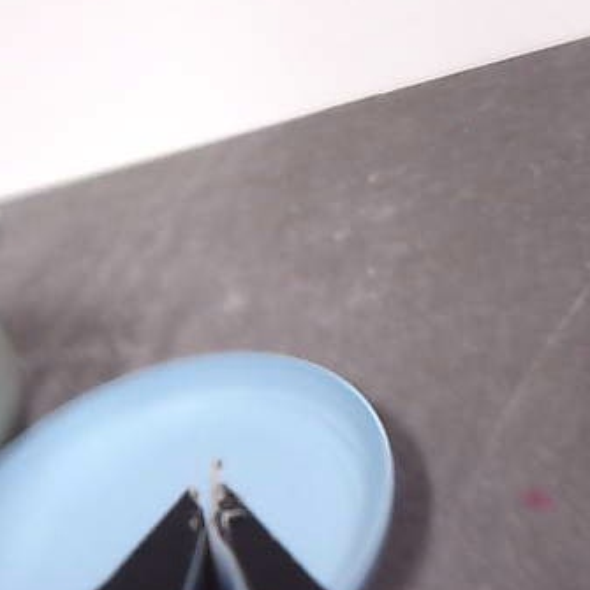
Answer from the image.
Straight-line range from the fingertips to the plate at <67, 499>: 25.1 centimetres.
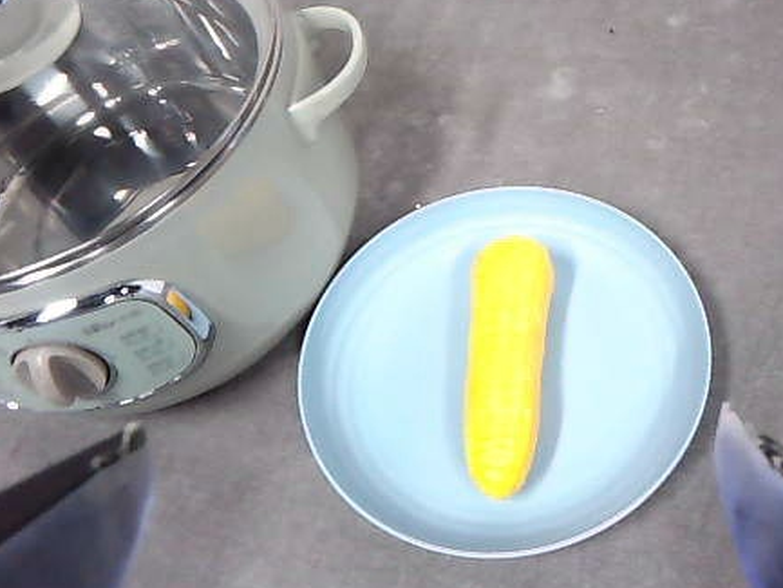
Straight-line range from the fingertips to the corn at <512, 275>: 27.0 centimetres.
